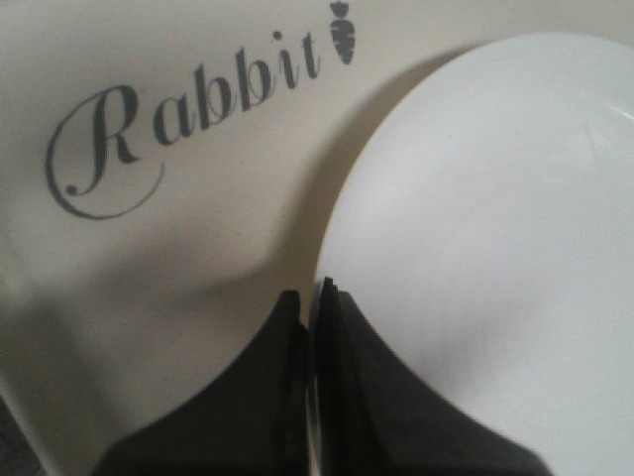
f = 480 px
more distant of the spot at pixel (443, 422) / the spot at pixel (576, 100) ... the spot at pixel (576, 100)
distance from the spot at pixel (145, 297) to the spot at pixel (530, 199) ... 12.9 centimetres
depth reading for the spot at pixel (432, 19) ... 16.3 centimetres
